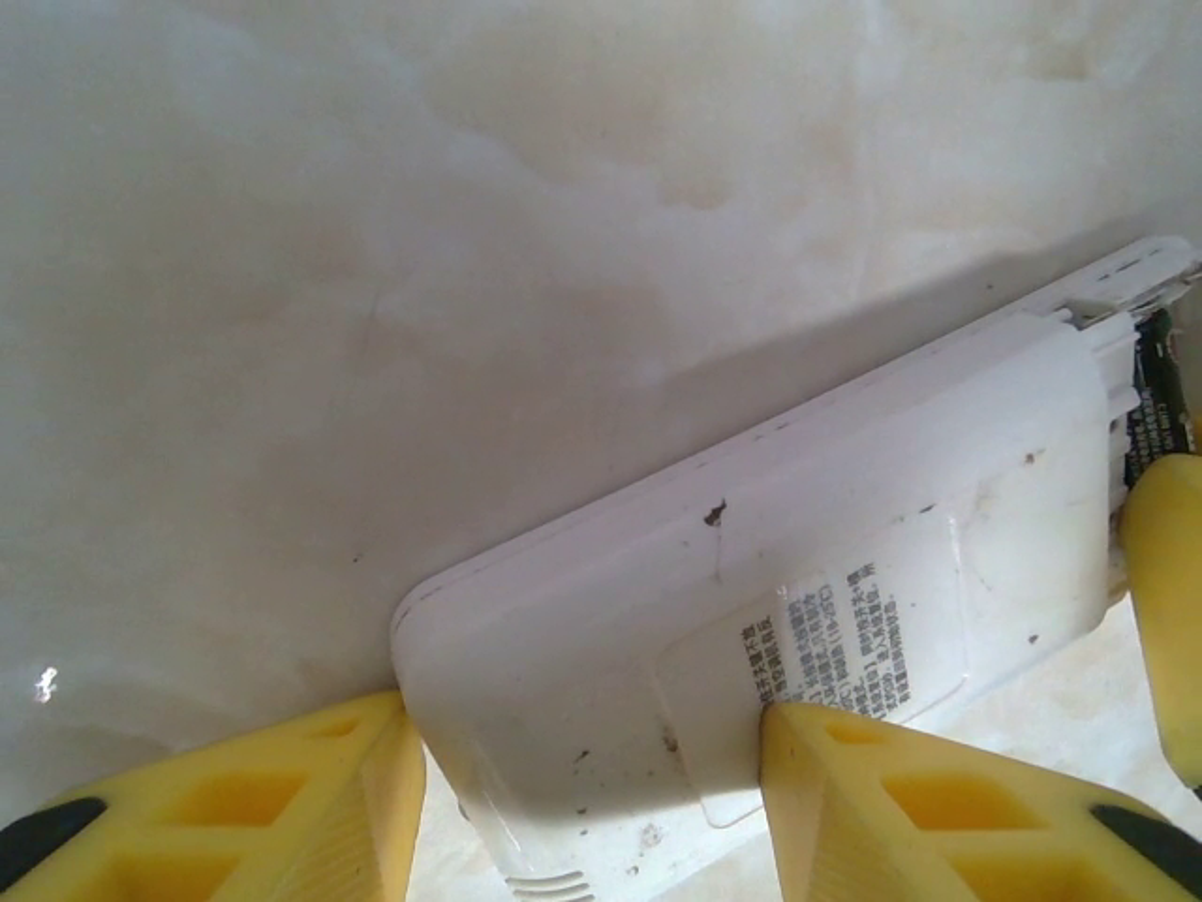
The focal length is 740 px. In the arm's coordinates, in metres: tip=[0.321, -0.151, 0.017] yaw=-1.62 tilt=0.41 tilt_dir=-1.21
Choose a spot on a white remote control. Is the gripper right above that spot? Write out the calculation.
White remote control: at (808, 602)
Where the gripper would land: (594, 727)
Error right in the picture ≈ 0.022 m
Error up in the picture ≈ 0.019 m
Picture right, in the arm's axes = (cos(yaw), sin(yaw)) = (cos(-1.62), sin(-1.62)) = (-0.049, -0.999)
Picture up, in the arm's axes = (-sin(yaw), cos(yaw)) = (0.999, -0.049)
Move = error right * picture right + error up * picture up = 0.022 * (-0.049, -0.999) + 0.019 * (0.999, -0.049) = (0.018, -0.023) m
New position = tip + move = (0.321, -0.151) + (0.018, -0.023) = (0.339, -0.174) m
Length of the move = sqrt(0.018^2 + (-0.023)^2) = 0.029 m
Lined up (within 0.02 m)? 0.029 >= 0.02, so no
